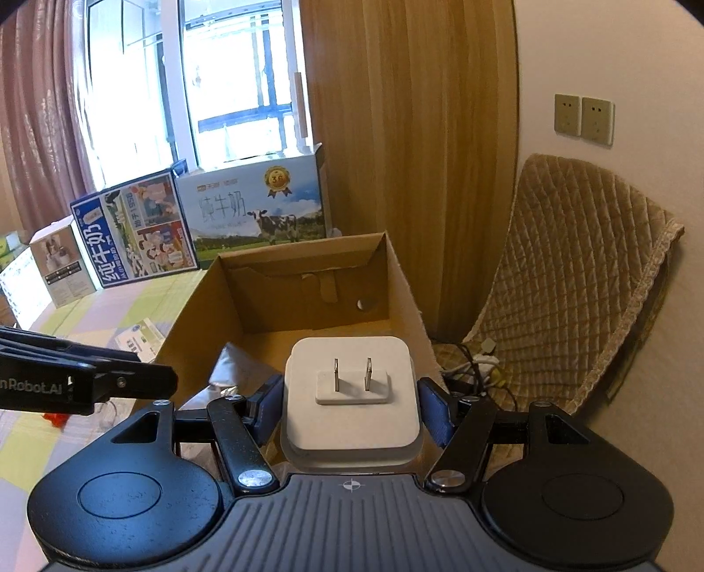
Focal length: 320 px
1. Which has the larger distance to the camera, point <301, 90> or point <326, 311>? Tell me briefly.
Point <301, 90>.
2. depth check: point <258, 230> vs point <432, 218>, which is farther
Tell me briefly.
It's point <432, 218>.
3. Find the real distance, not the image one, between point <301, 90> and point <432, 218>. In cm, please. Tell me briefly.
Estimated: 56.4 cm.
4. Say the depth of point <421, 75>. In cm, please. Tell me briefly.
57.2 cm.
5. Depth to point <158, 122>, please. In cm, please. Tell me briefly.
It's roughly 235.1 cm from the lens.
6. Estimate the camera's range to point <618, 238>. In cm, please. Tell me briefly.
The camera is 38.3 cm from point <618, 238>.
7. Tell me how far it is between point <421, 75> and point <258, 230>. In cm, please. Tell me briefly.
That's roughly 47.9 cm.
